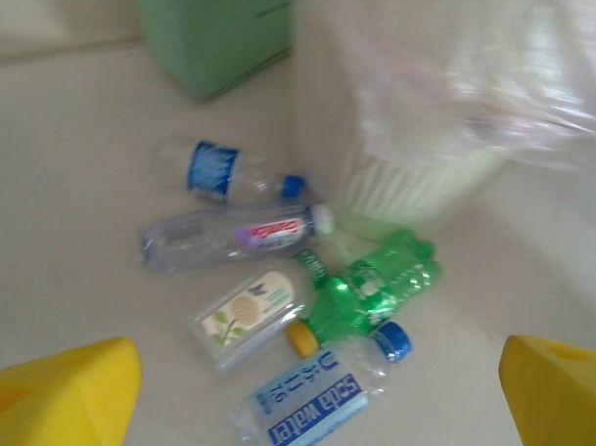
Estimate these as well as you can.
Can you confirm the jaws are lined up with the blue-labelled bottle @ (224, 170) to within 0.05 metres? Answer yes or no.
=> No
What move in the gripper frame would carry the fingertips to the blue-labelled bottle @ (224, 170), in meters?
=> Move the gripper 0.092 metres left, 0.054 metres down and 0.291 metres forward.
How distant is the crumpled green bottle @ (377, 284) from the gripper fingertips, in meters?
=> I estimate 0.246 metres.
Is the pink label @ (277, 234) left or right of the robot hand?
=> Confirmed: left.
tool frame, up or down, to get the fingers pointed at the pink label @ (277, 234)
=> For pointing at the pink label @ (277, 234), the required vertical shift in the end effector's frame is down.
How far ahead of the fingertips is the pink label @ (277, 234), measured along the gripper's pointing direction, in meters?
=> 0.243 metres more.
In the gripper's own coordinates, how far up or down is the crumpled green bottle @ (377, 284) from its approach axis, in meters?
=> It's 0.127 metres down.
